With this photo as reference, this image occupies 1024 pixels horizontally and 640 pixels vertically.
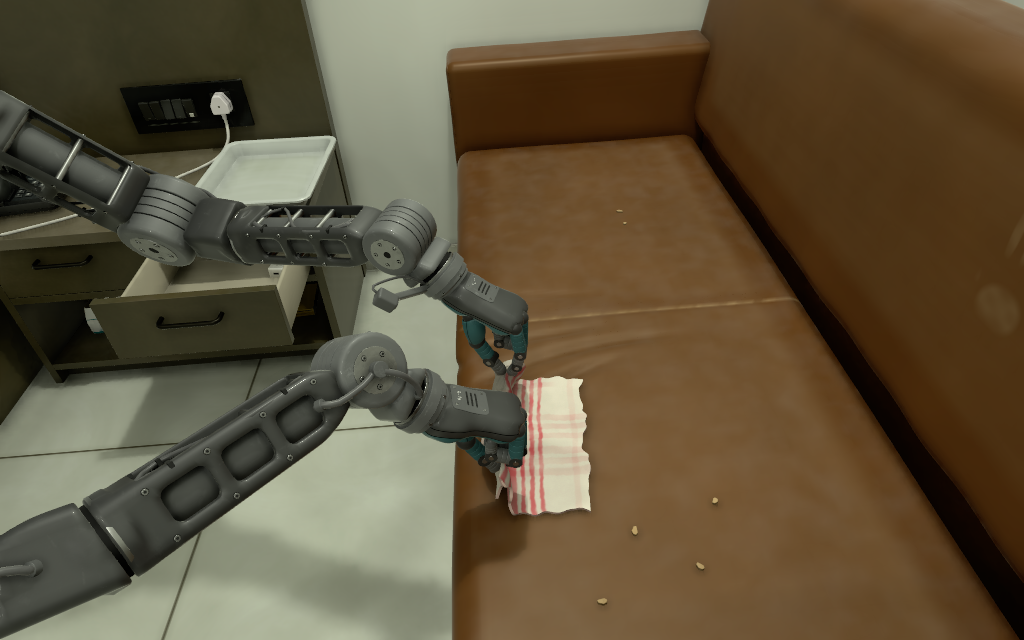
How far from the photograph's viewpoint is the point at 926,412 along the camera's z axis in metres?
0.781

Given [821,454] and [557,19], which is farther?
[557,19]

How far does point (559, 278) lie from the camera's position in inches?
45.50

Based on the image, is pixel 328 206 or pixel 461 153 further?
pixel 461 153

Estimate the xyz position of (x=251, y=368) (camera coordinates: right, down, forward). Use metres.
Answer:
(-0.632, 0.118, 1.635)

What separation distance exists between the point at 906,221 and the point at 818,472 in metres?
0.328

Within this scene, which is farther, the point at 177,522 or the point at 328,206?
the point at 328,206

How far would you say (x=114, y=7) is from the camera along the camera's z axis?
4.750 feet

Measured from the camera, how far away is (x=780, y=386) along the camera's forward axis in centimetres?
92.7

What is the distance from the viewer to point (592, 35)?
5.199 feet

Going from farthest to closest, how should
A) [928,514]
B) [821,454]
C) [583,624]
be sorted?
[821,454] → [928,514] → [583,624]

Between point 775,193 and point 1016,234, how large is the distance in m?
0.503

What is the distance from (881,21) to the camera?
0.908m

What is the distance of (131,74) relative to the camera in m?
1.535

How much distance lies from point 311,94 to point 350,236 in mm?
936

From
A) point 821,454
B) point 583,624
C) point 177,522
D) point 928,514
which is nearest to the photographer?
point 177,522

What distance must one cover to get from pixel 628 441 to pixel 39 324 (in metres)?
1.435

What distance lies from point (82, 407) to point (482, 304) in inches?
48.37

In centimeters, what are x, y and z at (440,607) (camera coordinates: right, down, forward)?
(-12.0, 48.2, 113.1)

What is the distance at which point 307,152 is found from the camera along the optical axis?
1.593 metres

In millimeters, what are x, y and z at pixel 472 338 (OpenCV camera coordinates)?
(-50, 23, 850)

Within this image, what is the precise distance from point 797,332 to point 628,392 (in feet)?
0.951

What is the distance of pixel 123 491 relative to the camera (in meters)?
0.490
